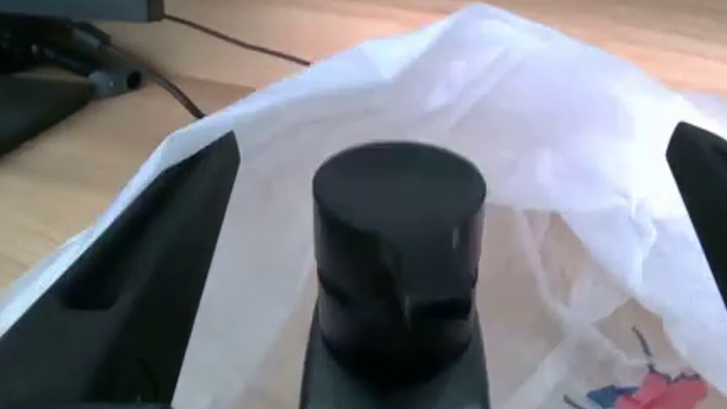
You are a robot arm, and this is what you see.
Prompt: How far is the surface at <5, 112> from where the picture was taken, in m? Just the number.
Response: 0.433

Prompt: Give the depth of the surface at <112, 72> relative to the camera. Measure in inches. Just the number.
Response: 18.8

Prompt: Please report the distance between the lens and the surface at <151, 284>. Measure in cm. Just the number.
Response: 8.5

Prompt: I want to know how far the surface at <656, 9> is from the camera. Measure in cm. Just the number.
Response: 32.7

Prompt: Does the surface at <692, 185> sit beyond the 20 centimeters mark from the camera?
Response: No

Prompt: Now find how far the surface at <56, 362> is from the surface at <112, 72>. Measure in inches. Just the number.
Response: 18.0

